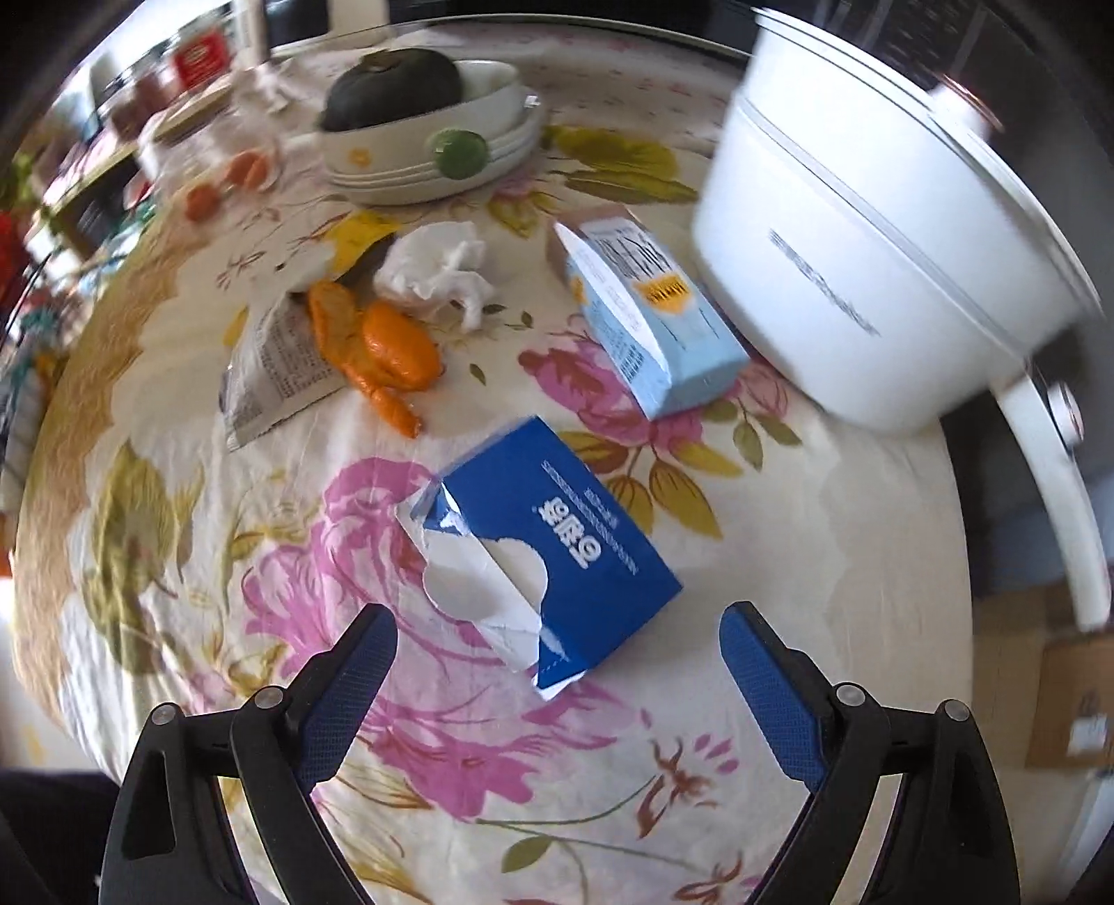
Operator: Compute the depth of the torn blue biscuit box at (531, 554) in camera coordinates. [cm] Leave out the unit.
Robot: 14.8
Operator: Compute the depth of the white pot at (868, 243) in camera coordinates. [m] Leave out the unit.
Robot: 0.113
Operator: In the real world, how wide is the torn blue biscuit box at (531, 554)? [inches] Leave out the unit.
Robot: 3.5
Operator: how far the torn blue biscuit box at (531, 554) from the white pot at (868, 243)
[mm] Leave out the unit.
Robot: 178
